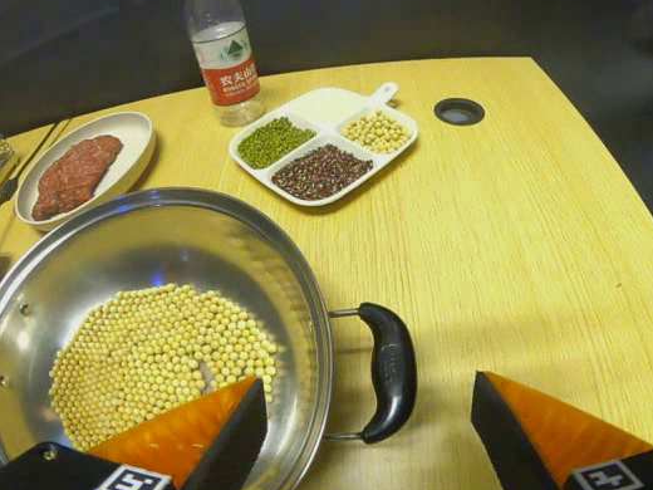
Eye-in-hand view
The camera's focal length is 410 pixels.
From the camera's point of view, is the spot at (471, 179) or the spot at (221, 370) farther away? spot at (471, 179)
Find the real distance, not the image one, between the pot seen at (148, 250) and the spot at (470, 13). (in centimeters) 48.3
Which is the closer of the two, the spot at (470, 13) or the pot seen at (148, 250)? pot seen at (148, 250)
What's the distance to the spot at (609, 402) from the camera position? (in centimeters) 18.1
Along the viewing direction, how far away is the spot at (490, 309)? (in centimeters) 24.3
Need the camera-distance difference: the spot at (613, 35) minus the spot at (633, 209). (in centimeters) 10.8
need distance the spot at (633, 209) to the spot at (471, 179)
(in centimeters) 14.8
